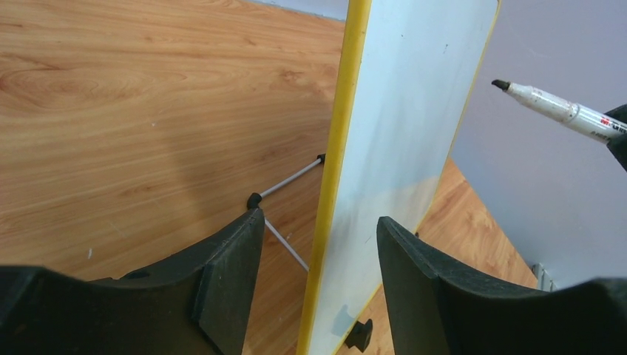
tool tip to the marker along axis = 1.9 cm
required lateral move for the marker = right
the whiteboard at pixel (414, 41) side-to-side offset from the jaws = 4.5 cm right
